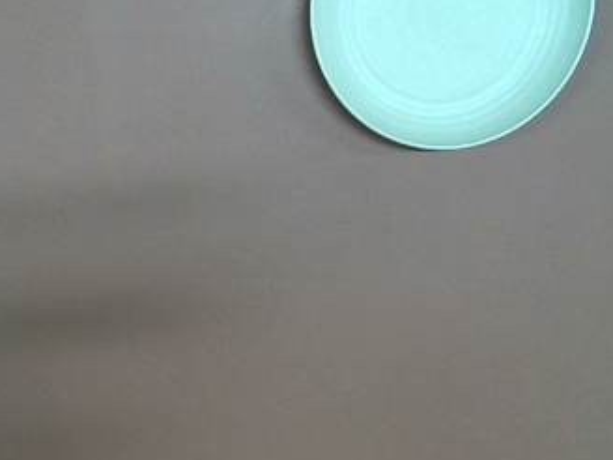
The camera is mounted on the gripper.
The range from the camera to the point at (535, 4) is 0.612m.
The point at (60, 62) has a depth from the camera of 0.589m.
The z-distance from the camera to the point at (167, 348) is 0.651m.
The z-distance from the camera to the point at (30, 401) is 0.649m.
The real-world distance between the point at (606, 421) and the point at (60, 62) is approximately 0.588m.
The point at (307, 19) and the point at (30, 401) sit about 0.425m from each other.
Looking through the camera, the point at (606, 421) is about 0.706m away.
